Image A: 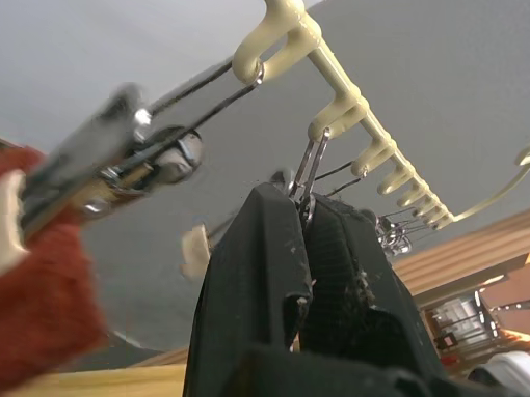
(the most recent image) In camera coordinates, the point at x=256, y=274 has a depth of 0.067 meters.
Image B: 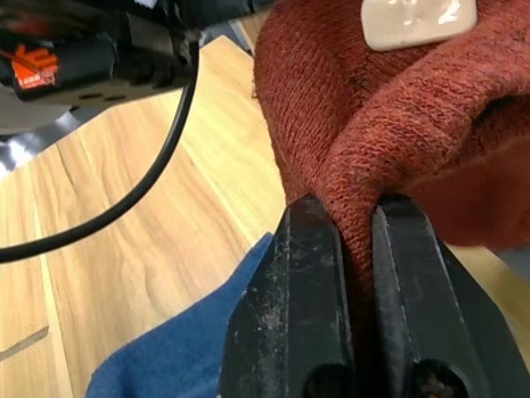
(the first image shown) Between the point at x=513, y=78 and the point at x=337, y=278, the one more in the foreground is the point at x=337, y=278.
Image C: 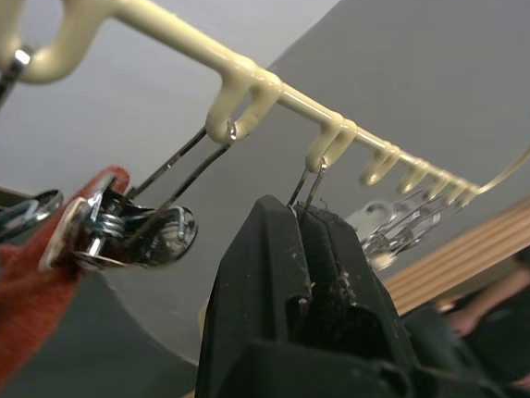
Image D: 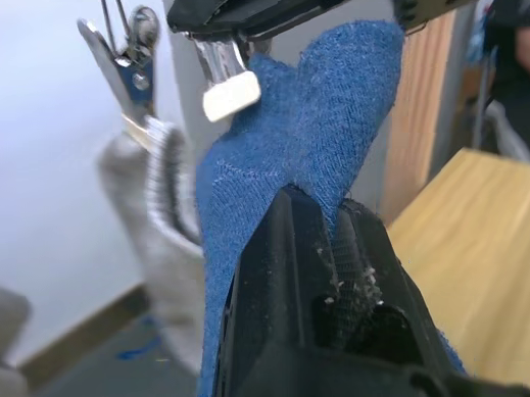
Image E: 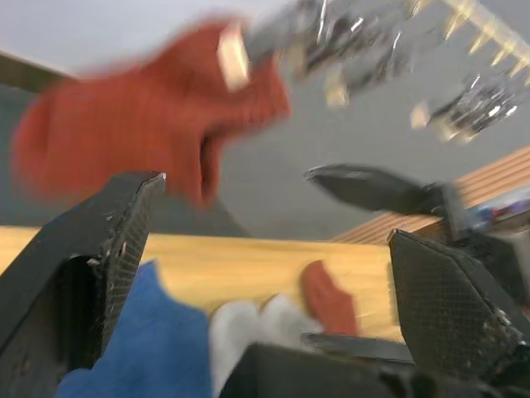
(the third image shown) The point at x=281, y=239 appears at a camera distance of 0.072 meters.
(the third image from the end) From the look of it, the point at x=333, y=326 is 0.066 meters from the camera.
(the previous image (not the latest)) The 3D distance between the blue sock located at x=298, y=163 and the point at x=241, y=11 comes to 0.067 meters.
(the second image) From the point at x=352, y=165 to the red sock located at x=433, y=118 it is 0.015 meters.
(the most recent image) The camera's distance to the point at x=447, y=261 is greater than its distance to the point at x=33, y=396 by 0.023 meters.
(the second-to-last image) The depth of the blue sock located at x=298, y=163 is 0.093 meters.
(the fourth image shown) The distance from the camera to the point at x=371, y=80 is 0.093 meters.
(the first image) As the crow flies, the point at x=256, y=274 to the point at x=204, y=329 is 0.012 meters.
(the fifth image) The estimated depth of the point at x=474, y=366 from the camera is 0.069 meters.
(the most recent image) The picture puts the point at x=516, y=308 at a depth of 0.069 meters.
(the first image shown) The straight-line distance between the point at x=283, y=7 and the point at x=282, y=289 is 0.074 meters.
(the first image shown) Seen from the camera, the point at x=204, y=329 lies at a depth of 0.066 meters.
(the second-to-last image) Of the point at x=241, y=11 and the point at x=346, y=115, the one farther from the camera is the point at x=241, y=11.
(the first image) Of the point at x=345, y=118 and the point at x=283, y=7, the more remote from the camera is the point at x=345, y=118.
